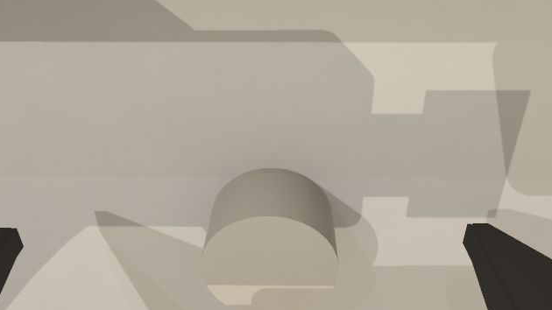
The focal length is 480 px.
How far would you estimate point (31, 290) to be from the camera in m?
0.159

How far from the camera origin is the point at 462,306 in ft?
0.517

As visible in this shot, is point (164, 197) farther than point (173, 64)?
Yes

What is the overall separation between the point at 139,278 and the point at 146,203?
0.031m

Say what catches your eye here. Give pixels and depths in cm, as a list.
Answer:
- cap [271,243]: 11.8 cm

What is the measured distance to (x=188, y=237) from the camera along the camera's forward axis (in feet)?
0.477

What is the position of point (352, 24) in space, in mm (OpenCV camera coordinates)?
(18, -30, 111)

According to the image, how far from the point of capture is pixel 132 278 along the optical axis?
0.508 ft

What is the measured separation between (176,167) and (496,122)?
0.280ft

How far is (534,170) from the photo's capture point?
0.130 metres

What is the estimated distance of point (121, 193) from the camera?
0.137m

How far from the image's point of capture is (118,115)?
12.4 cm

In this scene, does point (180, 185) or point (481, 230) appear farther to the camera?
point (180, 185)

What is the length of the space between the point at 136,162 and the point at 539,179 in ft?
0.364

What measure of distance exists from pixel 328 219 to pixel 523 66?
0.060 meters

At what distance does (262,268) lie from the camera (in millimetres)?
122

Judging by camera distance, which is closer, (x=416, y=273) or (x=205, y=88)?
(x=205, y=88)

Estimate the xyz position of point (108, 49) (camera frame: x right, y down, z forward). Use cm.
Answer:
(-4.0, -2.5, 11.5)
